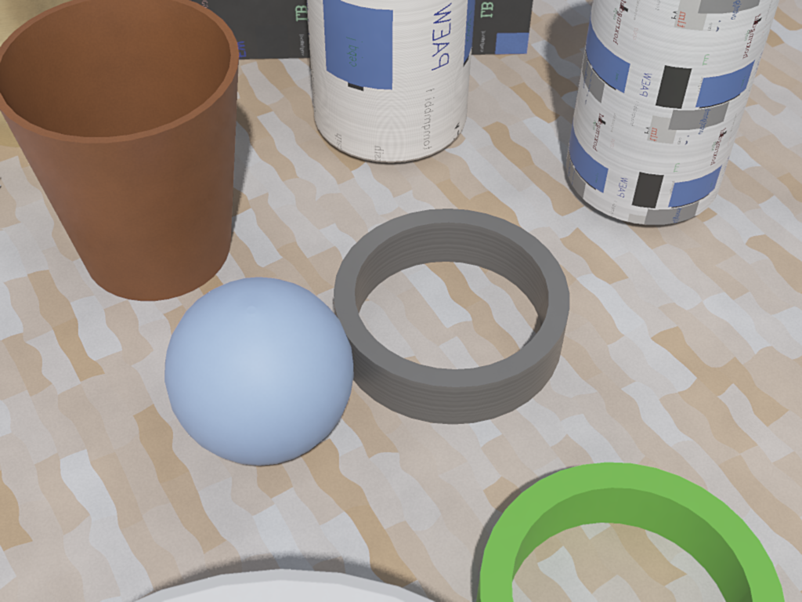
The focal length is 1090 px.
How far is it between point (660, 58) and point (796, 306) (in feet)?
0.404

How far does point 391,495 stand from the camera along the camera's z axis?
395 millimetres

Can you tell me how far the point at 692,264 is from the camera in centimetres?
47.1

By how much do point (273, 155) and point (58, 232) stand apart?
10.4cm

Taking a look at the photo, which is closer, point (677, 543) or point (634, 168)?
point (677, 543)

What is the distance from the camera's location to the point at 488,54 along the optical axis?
56.6cm

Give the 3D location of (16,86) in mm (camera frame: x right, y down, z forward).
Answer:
(-145, -81, 411)

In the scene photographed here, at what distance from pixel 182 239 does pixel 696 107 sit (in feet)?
0.682

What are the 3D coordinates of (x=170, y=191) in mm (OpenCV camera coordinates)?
(-85, -40, 401)

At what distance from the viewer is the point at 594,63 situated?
442 millimetres

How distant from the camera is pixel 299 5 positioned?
0.537 meters

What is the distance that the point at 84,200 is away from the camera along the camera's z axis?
0.400 metres

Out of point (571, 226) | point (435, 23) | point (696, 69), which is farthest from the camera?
point (571, 226)

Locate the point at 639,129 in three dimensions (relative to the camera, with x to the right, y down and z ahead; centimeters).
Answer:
(9.6, -6.9, 44.2)

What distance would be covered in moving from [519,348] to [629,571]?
0.335ft

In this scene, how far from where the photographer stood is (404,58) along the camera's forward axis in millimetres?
461

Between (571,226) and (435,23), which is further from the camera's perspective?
(571,226)

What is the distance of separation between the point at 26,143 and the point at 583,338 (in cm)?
22.6

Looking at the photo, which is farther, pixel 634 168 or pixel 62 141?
pixel 634 168

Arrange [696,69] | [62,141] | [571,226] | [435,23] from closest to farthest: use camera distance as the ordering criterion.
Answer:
1. [62,141]
2. [696,69]
3. [435,23]
4. [571,226]

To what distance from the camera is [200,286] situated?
46.0 centimetres

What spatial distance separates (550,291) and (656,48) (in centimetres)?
10.0

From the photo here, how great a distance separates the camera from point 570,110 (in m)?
0.537
